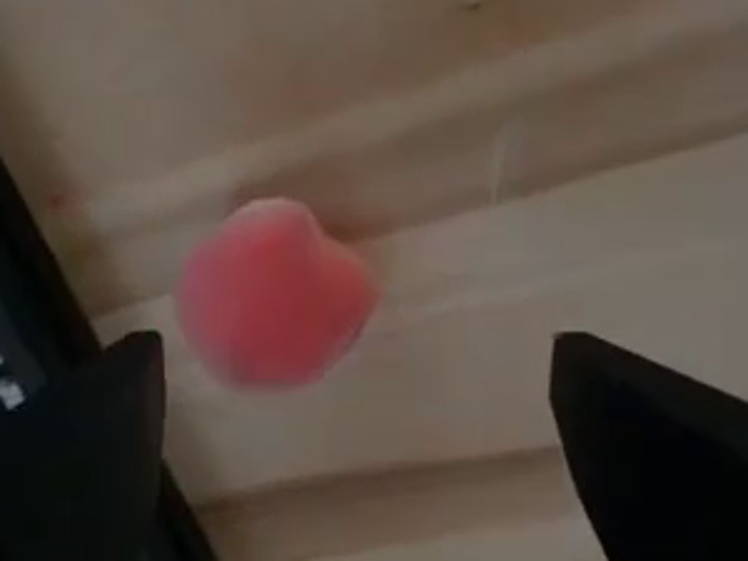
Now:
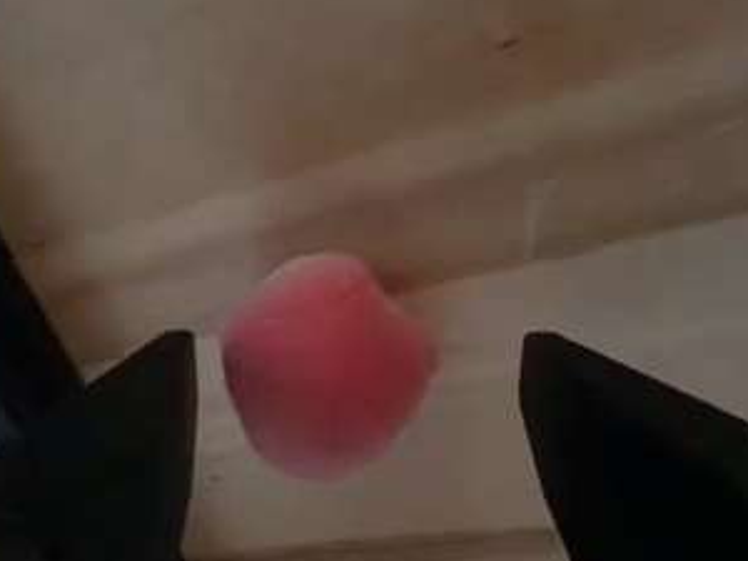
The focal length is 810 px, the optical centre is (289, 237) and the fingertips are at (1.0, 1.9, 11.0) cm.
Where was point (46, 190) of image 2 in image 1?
[60, 152]
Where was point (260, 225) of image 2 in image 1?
[245, 181]
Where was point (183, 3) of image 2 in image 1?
out of view
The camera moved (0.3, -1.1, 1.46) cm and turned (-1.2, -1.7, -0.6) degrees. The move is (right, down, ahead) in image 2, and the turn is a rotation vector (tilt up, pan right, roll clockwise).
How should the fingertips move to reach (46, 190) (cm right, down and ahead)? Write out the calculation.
Match in image 1: (60, 152)
Lens distortion: small
With the camera's turn undone = (60, 152) rotated by (1.2, 1.7, 0.6) degrees = (86, 133)
Disparity in y = 133 - 190 = -57 px
Pixels from centre = 133 - 237 = -104 px
Depth = (focal length * move down - pixels from centre * move ahead) / disparity = (810 * (-1.1) - (-104) * 1.46) / (-57) = (-891 - (-151.84)) / (-57) = -739.16 / (-57) = 13.0 cm
Right of the camera = (x - centre x) * depth / focal length = (46 - 289) * 13.0 / 810 = -3.9 cm
Down from the camera = (y - centre y) * depth / focal length = (190 - 237) * 13.0 / 810 = -0.8 cm
Offset = (right, down, depth) - fingertips = (-3.9, -0.8, 13.0) - (1.0, 1.9, 11.0) = (-4.9, -2.7, 2.0) cm
Would the fingertips close on that exact spot? no
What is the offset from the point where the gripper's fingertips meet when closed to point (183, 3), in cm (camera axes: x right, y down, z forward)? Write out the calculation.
Match in image 1: out of view, so can't triangulate
Depth: about 10.5 cm
Right of the camera = (x - centre x) * depth / focal length = (183 - 289) * 10.5 / 810 = -1.4 cm
Down from the camera = (y - centre y) * depth / focal length = (3 - 237) * 10.5 / 810 = -3.0 cm
Offset = (right, down, depth) - fingertips = (-1.4, -3.0, 10.5) - (1.0, 1.9, 11.0) = (-2.4, -4.9, -0.5) cm
Would the fingertips close on that exact spot? no
